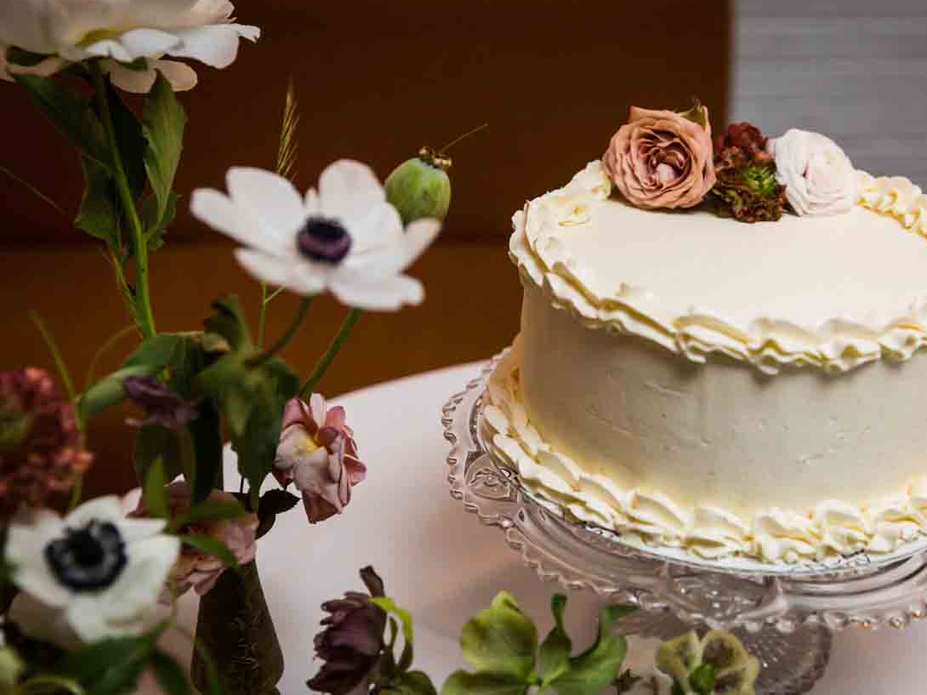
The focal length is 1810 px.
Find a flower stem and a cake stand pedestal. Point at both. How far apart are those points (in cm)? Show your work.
Flower stem: pixel (127, 207), depth ≈ 73.1 cm
Cake stand pedestal: pixel (742, 591), depth ≈ 82.1 cm
Offset in the image plane ≈ 30.8 cm
Depth offset = 82.1 − 73.1 = 9.0 cm
Distance = √(offset in the image plane² + depth offset²) = √(30.8² + 9.0²) = 32.1 cm
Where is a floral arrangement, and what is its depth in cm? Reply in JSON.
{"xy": [727, 167], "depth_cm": 89.8}
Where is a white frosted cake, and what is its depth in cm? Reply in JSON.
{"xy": [746, 348], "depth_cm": 78.1}
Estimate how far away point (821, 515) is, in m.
0.81
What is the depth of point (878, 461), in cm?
82.1
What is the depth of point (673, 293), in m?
0.81
